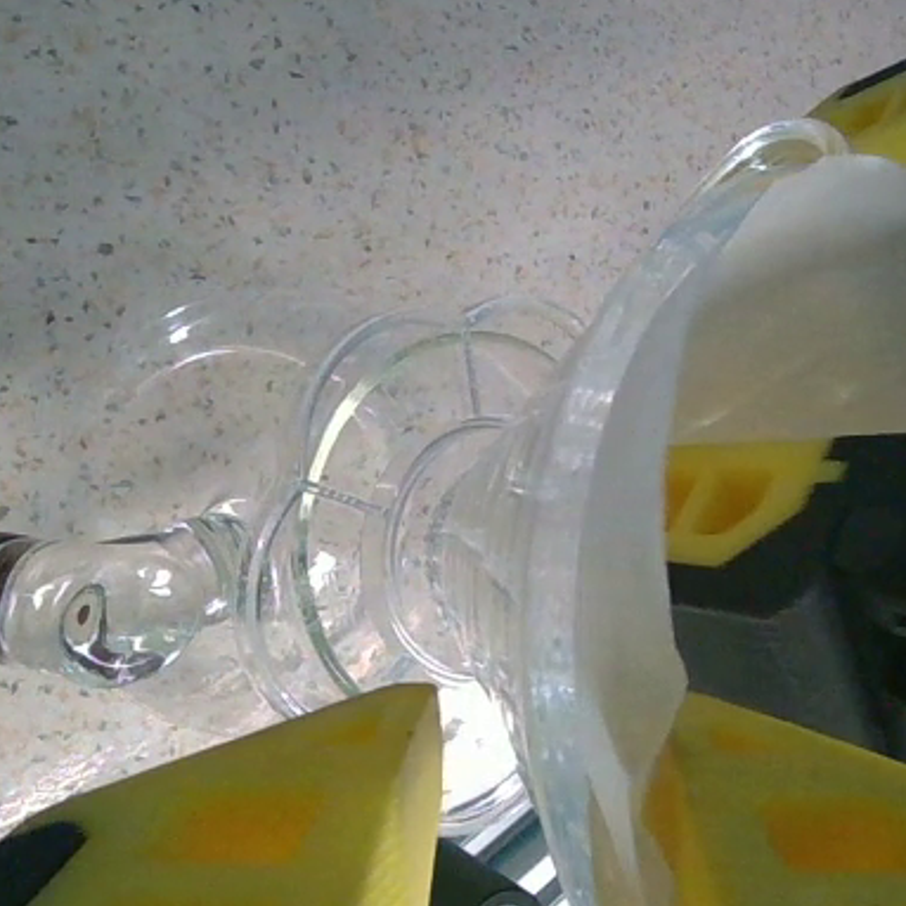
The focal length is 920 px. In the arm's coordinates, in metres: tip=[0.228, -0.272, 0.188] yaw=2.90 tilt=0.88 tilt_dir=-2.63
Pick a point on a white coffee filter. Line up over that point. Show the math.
White coffee filter: at (859, 306)
Where the gripper would land: (539, 736)
Error right in the picture ≈ 0.058 m
Error up in the picture ≈ 0.050 m
Picture right, in the arm's axes = (cos(yaw), sin(yaw)) = (cos(2.90), sin(2.90)) = (-0.971, 0.239)
Picture up, in the arm's axes = (-sin(yaw), cos(yaw)) = (-0.239, -0.971)
Move = error right · picture right + error up · picture up = 0.058 · (-0.971, 0.239) + 0.050 · (-0.239, -0.971) = (-0.068, -0.035) m
New position = tip + move = (0.228, -0.272) + (-0.068, -0.035) = (0.160, -0.307) m
Length of the move = √((-0.068)² + (-0.035)²) = 0.076 m
Already lined up (within 0.02 m)? 0.076 ≥ 0.02, so no
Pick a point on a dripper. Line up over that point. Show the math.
Dripper: at (587, 448)
Where the gripper would land: (539, 736)
Error right in the picture ≈ 0.000 m
Error up in the picture ≈ 0.029 m
Picture right, in the arm's axes = (cos(yaw), sin(yaw)) = (cos(2.90), sin(2.90)) = (-0.971, 0.239)
Picture up, in the arm's axes = (-sin(yaw), cos(yaw)) = (-0.239, -0.971)
Move = error right · picture right + error up · picture up = 0.000 · (-0.971, 0.239) + 0.029 · (-0.239, -0.971) = (-0.007, -0.028) m
New position = tip + move = (0.228, -0.272) + (-0.007, -0.028) = (0.221, -0.300) m
Length of the move = √((-0.007)² + (-0.028)²) = 0.029 m
Already lined up (within 0.02 m)? 0.029 ≥ 0.02, so no
